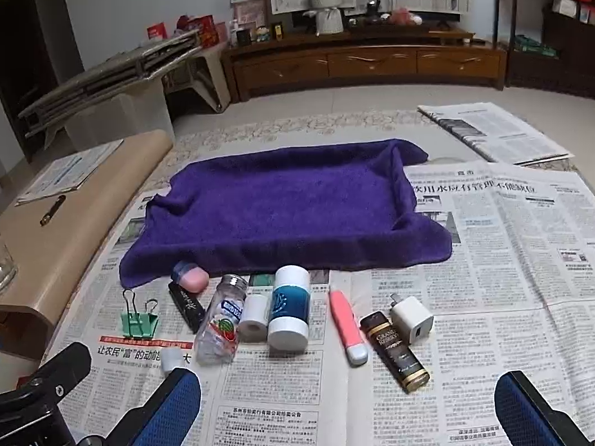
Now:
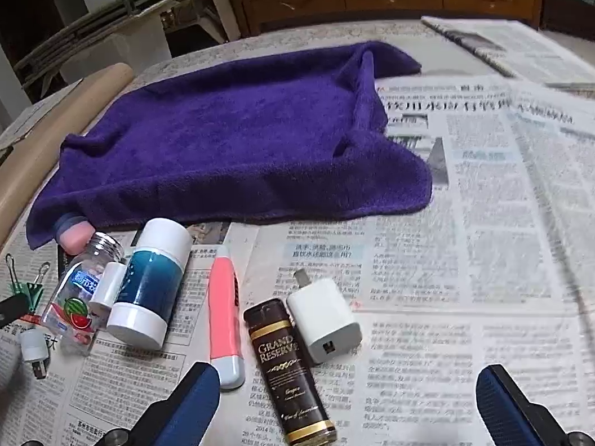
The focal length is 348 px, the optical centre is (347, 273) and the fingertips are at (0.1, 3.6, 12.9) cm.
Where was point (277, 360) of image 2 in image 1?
[389, 342]
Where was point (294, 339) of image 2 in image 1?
[396, 331]
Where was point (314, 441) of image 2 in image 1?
[418, 382]
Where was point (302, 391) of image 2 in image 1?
[407, 356]
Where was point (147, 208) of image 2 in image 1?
[264, 258]
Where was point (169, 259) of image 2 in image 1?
[305, 291]
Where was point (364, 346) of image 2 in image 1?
[432, 333]
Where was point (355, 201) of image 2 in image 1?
[411, 256]
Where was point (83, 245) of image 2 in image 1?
[204, 284]
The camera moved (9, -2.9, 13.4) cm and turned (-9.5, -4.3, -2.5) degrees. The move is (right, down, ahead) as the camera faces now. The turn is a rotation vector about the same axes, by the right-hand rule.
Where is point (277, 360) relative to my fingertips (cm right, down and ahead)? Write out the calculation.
In image 1: (389, 342)
Lens distortion: small
Without the rotation = (389, 342) rotated by (9.5, 4.3, 2.5) degrees = (413, 286)
Shift in x = 413 - 277 = 136 px
Pixels from centre = 413 - 347 = 66 px
Depth = (focal length × move right - pixels from centre × move ahead) / shift = (348 × 9 - 66 × 13.4) / 136 = (3132 - 884.4) / 136 = 2247.6 / 136 = 16.5 cm
Right of the camera ≈ -3.5 cm
Down from the camera ≈ 4.3 cm
Offset = (right, down, depth) - fingertips = (-3.5, 4.3, 16.5) - (0.1, 3.6, 12.9) = (-3.6, 0.7, 3.6) cm
Between the fingers? no
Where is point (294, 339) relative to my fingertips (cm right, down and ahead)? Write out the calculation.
In image 1: (396, 331)
Lens distortion: small
Without the rotation = (396, 331) rotated by (9.5, 4.3, 2.5) degrees = (421, 276)
Shift in x = 421 - 294 = 127 px
Pixels from centre = 421 - 347 = 74 px
Depth = (focal length × move right - pixels from centre × move ahead) / shift = (348 × 9 - 74 × 13.4) / 127 = (3132 - 991.6) / 127 = 2140.4 / 127 = 16.9 cm
Right of the camera = (x - centre x) × depth / focal length = (294 - 347) × 16.9 / 348 = -2.6 cm
Down from the camera = (y - centre y) × depth / focal length = (339 - 273) × 16.9 / 348 = 3.2 cm
Offset = (right, down, depth) - fingertips = (-2.6, 3.2, 16.9) - (0.1, 3.6, 12.9) = (-2.7, -0.4, 4.0) cm
Between the fingers? no
